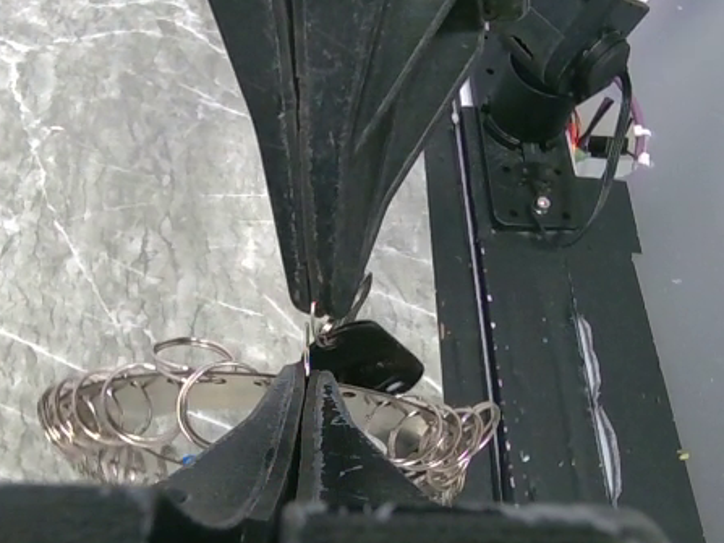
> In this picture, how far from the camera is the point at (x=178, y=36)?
529 millimetres or so.
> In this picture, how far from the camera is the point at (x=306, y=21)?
111 millimetres or so.
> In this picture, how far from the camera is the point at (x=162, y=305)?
412 millimetres or so.
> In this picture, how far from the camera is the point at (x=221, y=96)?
505 millimetres or so.
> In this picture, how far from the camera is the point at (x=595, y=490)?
389 millimetres or so.
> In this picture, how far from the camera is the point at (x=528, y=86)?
459 millimetres or so.
